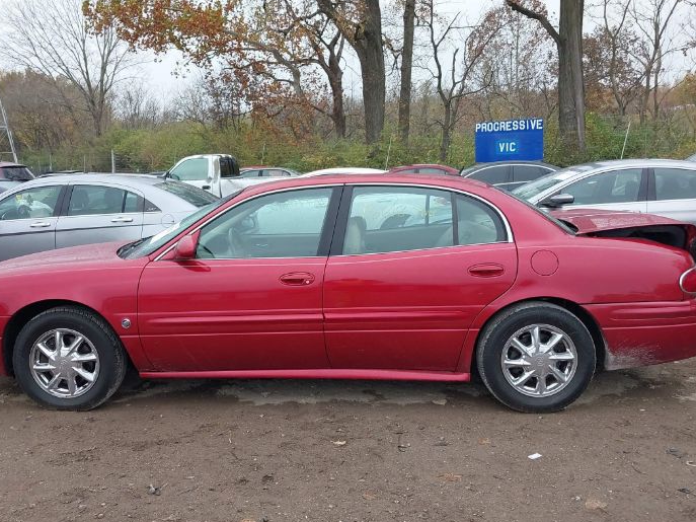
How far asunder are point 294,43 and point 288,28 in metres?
0.94

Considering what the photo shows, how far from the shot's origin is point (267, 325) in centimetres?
408

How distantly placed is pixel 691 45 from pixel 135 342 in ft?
108

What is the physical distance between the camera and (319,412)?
4245 mm

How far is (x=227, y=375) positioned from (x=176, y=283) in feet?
2.27

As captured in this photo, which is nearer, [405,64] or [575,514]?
[575,514]

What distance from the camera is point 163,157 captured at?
29698 mm

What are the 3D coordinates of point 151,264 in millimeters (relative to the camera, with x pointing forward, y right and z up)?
(4199, -1283, -20)

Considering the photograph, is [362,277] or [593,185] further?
[593,185]

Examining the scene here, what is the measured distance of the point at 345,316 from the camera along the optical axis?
4.06m

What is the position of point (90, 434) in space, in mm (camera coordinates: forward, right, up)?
(3942, -1589, -1069)

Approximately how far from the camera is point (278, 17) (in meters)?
23.8

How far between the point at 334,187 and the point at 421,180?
0.58 m

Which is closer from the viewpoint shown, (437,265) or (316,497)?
(316,497)

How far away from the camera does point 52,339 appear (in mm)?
4238

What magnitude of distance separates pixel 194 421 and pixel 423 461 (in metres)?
1.51

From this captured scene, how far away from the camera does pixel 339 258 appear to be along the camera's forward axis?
4127mm

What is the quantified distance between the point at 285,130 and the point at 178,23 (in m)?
12.7

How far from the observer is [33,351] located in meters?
4.23

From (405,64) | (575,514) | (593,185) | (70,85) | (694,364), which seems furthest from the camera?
(70,85)

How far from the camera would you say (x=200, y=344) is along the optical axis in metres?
4.13

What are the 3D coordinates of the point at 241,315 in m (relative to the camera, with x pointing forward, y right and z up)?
(4.08, -0.67, -0.35)

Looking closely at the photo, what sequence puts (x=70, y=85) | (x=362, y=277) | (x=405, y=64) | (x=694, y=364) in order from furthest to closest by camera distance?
1. (x=70, y=85)
2. (x=405, y=64)
3. (x=694, y=364)
4. (x=362, y=277)
